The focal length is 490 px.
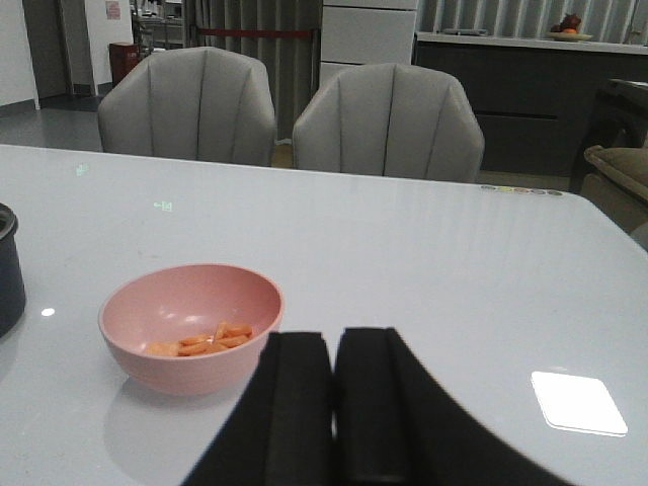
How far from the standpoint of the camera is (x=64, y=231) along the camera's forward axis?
2.057ft

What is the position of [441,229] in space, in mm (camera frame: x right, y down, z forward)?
(161, -4, 699)

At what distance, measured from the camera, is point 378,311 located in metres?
0.495

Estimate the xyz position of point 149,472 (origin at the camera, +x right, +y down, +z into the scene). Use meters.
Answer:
(-0.112, 0.150, 0.313)

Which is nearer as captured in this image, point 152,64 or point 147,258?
point 147,258

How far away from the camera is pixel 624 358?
0.446 metres

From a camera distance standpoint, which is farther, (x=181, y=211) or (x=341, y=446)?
(x=181, y=211)

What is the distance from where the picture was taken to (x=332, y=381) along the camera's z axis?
0.340 ft

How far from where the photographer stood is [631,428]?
1.205ft

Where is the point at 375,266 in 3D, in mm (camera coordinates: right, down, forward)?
(56, 41, 585)

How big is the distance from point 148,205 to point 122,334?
385mm

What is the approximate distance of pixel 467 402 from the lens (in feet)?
1.259

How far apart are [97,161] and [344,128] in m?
0.630

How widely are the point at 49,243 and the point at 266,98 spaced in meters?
0.821

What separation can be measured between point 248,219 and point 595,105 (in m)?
1.844

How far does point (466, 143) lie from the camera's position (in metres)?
1.211

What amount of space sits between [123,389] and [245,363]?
0.329ft

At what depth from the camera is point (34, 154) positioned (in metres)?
0.928

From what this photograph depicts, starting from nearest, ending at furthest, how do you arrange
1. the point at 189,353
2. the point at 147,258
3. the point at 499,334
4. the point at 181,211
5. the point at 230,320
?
the point at 189,353 → the point at 230,320 → the point at 499,334 → the point at 147,258 → the point at 181,211

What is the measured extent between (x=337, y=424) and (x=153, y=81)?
1426 millimetres

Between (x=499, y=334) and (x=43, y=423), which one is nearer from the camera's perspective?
(x=43, y=423)

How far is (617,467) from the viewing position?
0.334 meters

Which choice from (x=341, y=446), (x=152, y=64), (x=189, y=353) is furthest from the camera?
(x=152, y=64)
